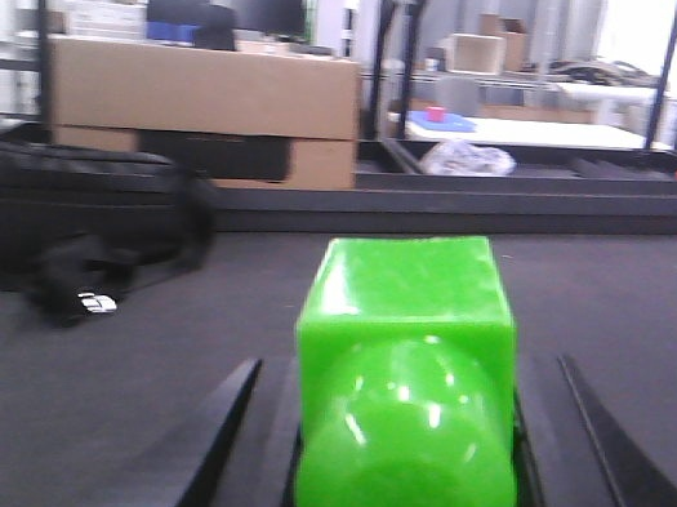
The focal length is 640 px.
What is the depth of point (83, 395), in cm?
58.9
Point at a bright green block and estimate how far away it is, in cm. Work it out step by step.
Position in the image: (408, 329)
Edges: (302, 396), (512, 396)
Span in pixels = 512 - 302 = 210 px
True span: about 3.1 cm
Depth = focal length * true span / span in pixels = 640 * 3.1 / 210 = 9.4 cm
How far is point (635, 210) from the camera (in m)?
1.181
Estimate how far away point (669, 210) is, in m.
1.202
